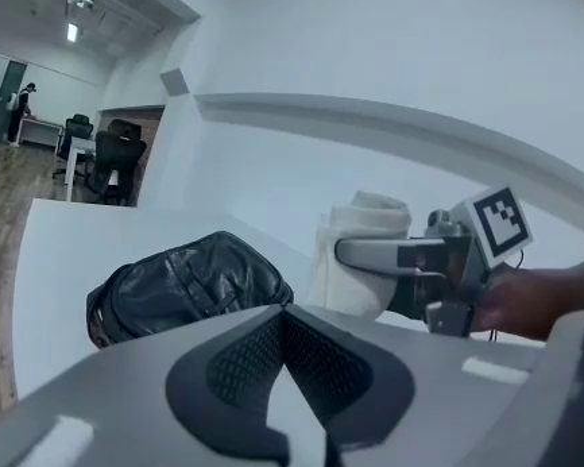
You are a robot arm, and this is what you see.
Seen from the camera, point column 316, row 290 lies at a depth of 21.4 cm.
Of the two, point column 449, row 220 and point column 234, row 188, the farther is point column 234, row 188.
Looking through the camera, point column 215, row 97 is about 117.8 cm away.
